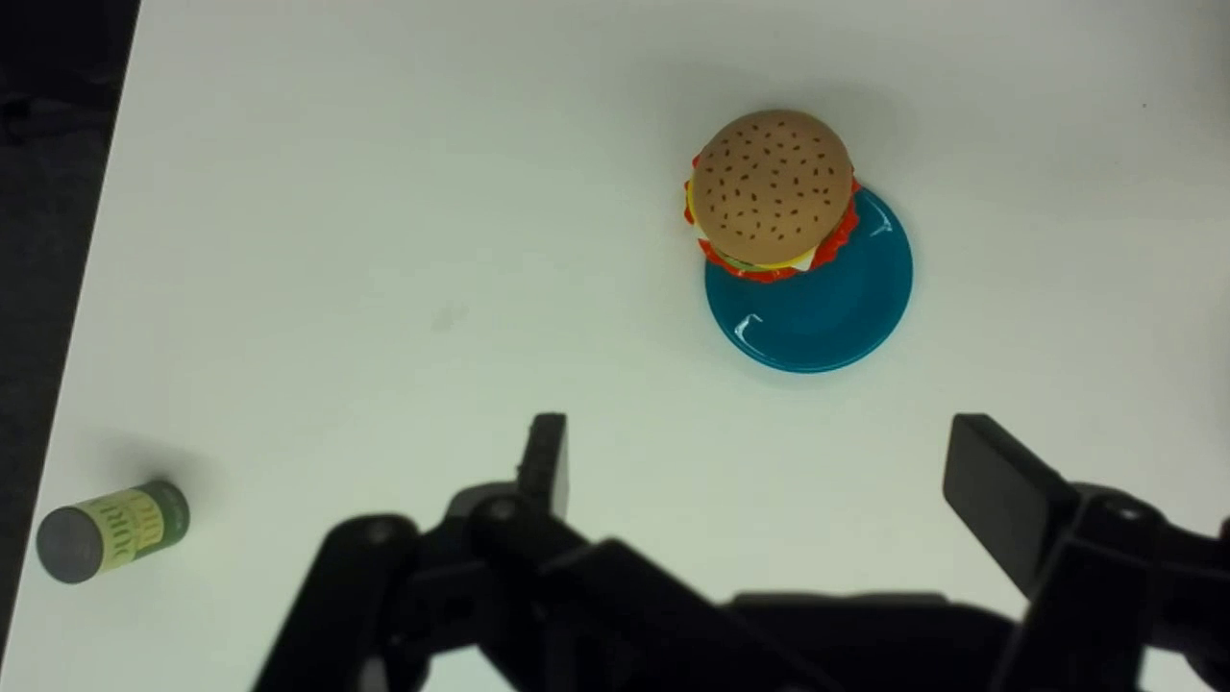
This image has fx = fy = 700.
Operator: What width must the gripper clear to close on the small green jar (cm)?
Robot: Roughly 4.2 cm.
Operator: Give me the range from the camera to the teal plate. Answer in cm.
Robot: Close to 35.4 cm.
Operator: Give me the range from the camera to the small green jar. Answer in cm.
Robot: Looks like 40.0 cm.
